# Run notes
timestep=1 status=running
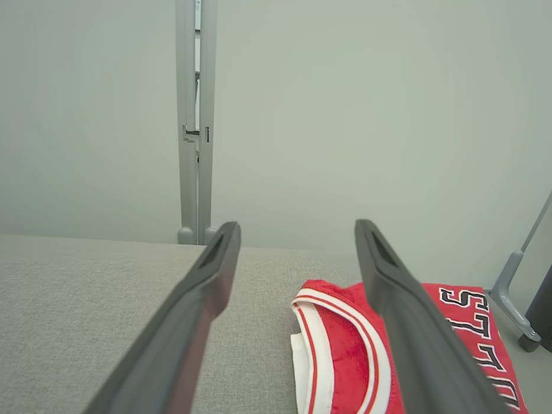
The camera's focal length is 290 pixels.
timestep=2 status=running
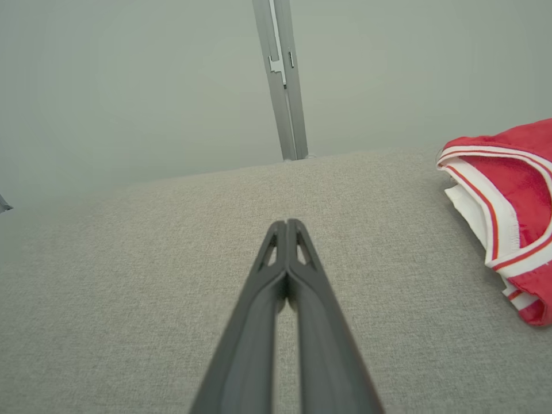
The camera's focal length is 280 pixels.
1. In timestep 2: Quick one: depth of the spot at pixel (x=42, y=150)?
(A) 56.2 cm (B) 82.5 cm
B
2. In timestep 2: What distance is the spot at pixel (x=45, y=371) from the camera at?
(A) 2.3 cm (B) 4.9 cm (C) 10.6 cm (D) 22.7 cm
D
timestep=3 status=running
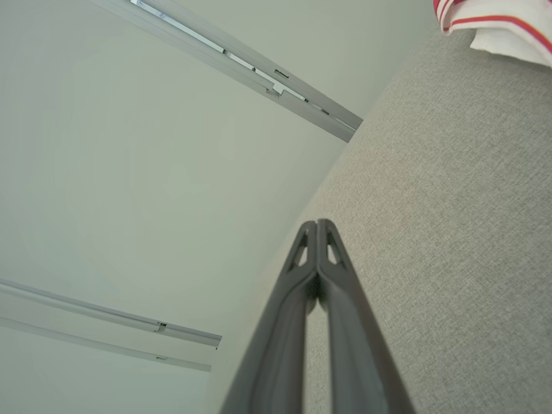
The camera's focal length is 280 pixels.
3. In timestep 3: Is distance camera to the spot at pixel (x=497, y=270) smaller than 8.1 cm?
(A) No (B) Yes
A
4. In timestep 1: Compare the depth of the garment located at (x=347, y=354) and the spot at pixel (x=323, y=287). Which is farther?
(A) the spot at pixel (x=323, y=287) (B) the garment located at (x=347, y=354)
A
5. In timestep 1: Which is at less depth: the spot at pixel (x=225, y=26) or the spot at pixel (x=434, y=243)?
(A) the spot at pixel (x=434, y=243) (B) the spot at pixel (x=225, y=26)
B
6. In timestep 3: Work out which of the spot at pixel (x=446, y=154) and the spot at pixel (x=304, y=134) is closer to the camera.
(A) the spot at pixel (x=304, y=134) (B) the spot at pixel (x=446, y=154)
B
